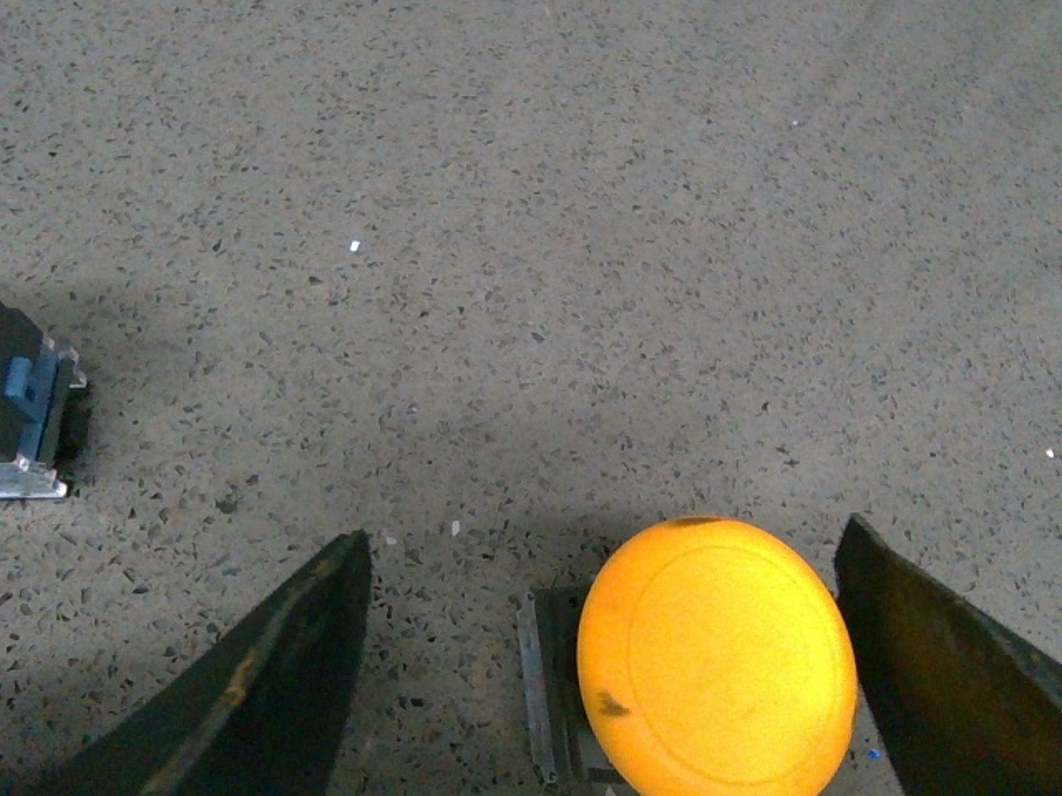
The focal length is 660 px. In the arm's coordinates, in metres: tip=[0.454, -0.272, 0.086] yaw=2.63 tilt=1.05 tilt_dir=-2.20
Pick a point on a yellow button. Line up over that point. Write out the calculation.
Yellow button: at (717, 660)
Going straight down, the gripper lands at: (537, 598)
Gap right in the image ~ 0.011 m
Gap up in the image ~ -0.018 m
Image right, in the arm's axes = (cos(yaw), sin(yaw)) = (cos(2.63), sin(2.63)) = (-0.872, 0.490)
Image up, in the arm's axes = (-sin(yaw), cos(yaw)) = (-0.490, -0.872)
Move = gap right * image right + gap up * image up = 0.011 * (-0.872, 0.490) + (-0.018) * (-0.490, -0.872) = (-0.001, 0.021) m
New position = tip + move = (0.454, -0.272) + (-0.001, 0.021) = (0.453, -0.251) m
Distance to move = sqrt((-0.001)**2 + 0.021**2) = 0.021 m
Lined up to begin with (within 0.02 m)? 0.021 >= 0.02, so no
